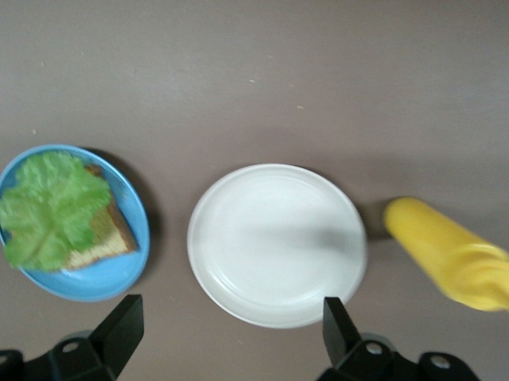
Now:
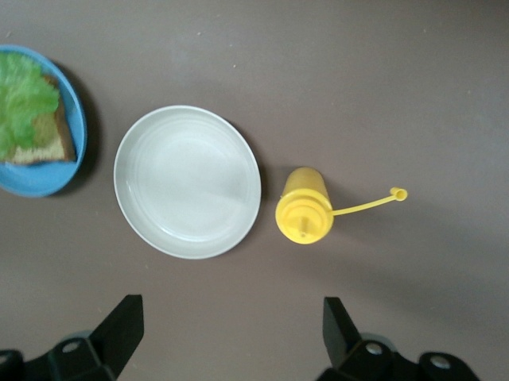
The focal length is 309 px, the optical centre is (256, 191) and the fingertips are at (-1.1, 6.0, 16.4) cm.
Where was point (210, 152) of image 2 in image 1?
[291, 205]
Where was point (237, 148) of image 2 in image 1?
[321, 194]
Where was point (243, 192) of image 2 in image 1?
[338, 240]
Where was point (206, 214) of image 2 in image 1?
[299, 272]
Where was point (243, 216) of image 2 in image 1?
[344, 265]
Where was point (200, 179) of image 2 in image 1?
[285, 237]
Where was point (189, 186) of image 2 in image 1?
[274, 247]
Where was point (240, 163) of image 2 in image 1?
[328, 210]
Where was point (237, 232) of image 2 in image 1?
[342, 285]
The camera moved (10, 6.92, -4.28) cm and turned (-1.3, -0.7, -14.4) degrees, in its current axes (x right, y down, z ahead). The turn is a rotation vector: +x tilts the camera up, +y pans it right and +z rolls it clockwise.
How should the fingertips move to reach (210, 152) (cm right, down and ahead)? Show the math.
Match in image 1: (291, 205)
Lens distortion: small
With the camera's turn undone = (291, 205) rotated by (1.3, 0.7, 14.4) degrees = (291, 207)
Disparity in x = 291 - 210 = 81 px
Pixels from centre = 291 - 256 = 35 px
Depth = (focal length * move right - pixels from centre * move ahead) / disparity = (309 * 10 - 35 * (-4.28)) / 81 = (3090 - (-149.8)) / 81 = 3239.8 / 81 = 40.0 cm
Right of the camera: about -6.0 cm
Down from the camera: about -5.2 cm
Offset = (right, down, depth) - fingertips = (-6.0, -5.2, 40.0) - (-1.1, 6.0, 16.4) = (-4.9, -11.2, 23.6) cm
Between the fingers? no
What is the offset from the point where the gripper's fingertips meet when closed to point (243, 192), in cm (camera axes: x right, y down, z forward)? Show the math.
Match in image 1: (338, 240)
Lens distortion: small
With the camera's turn undone = (338, 240) rotated by (1.3, 0.7, 14.4) degrees = (328, 252)
Disparity in x = 328 - 243 = 85 px
Pixels from centre = 328 - 256 = 72 px
Depth = (focal length * move right - pixels from centre * move ahead) / disparity = (309 * 10 - 72 * (-4.28)) / 85 = (3090 - (-308.16)) / 85 = 3398.16 / 85 = 40.0 cm
Right of the camera = (x - centre x) * depth / focal length = (243 - 256) * 40.0 / 309 = -1.7 cm
Down from the camera = (y - centre y) * depth / focal length = (192 - 191) * 40.0 / 309 = 0.1 cm
Offset = (right, down, depth) - fingertips = (-1.7, 0.1, 40.0) - (-1.1, 6.0, 16.4) = (-0.6, -5.9, 23.6) cm
Between the fingers? no
